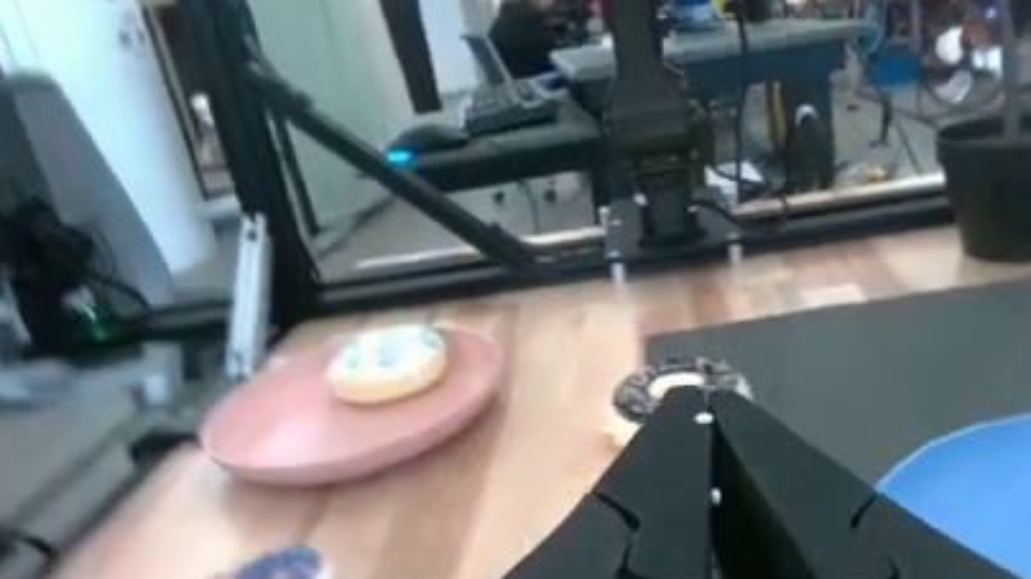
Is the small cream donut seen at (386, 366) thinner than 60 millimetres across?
No
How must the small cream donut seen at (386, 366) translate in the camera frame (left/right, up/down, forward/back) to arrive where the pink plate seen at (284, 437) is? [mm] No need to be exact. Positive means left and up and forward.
70, -48, 9
